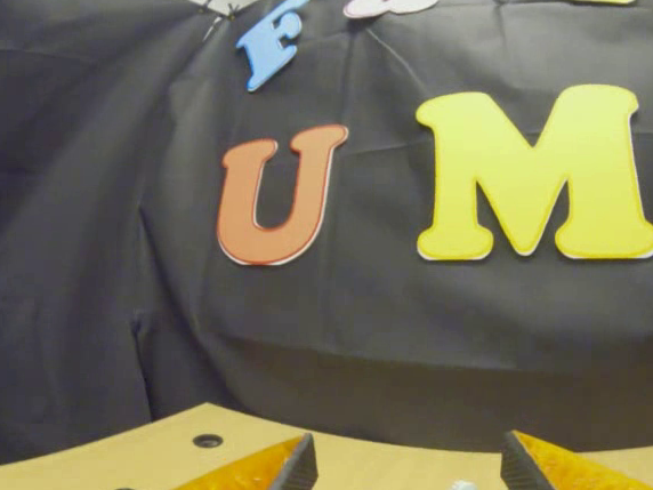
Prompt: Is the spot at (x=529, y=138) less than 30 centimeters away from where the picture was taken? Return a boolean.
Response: false

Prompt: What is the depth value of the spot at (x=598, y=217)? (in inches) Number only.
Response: 15.9

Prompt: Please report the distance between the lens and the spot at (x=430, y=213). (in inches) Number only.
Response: 21.7

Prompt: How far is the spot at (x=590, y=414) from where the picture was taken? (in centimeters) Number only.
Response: 37.3

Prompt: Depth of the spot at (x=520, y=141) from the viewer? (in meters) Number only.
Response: 0.484

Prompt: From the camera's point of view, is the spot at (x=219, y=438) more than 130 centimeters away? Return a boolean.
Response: false

